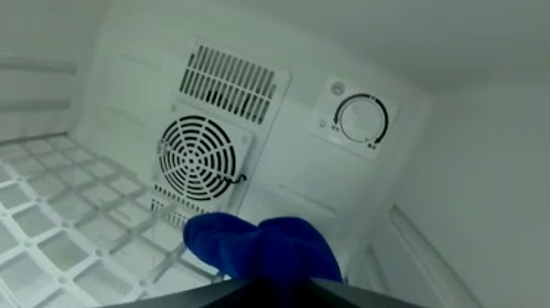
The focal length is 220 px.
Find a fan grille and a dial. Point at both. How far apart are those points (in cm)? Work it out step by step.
Fan grille: at (199, 156), depth ≈ 18.9 cm
Dial: at (359, 120), depth ≈ 17.7 cm
Offset across the image ≈ 14.1 cm
Depth offset = 18.9 - 17.7 = 1.2 cm
Distance = √(offset across the image² + depth offset²) = √(14.1² + 1.2²) = 14.2 cm
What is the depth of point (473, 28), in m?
0.063
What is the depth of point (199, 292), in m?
0.081
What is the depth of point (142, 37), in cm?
18.3
